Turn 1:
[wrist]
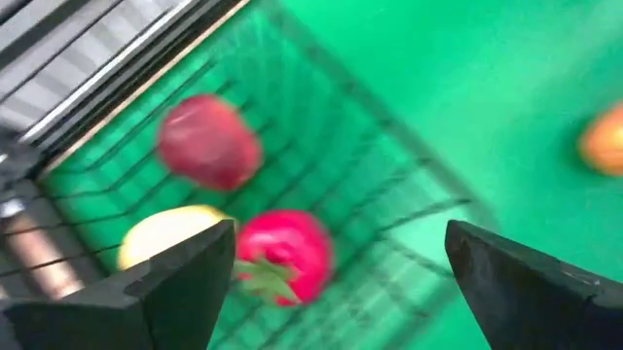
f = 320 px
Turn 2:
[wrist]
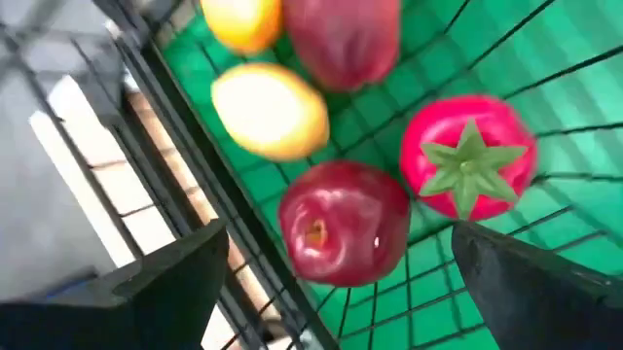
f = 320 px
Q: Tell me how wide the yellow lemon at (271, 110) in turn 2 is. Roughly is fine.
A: Around 7 centimeters
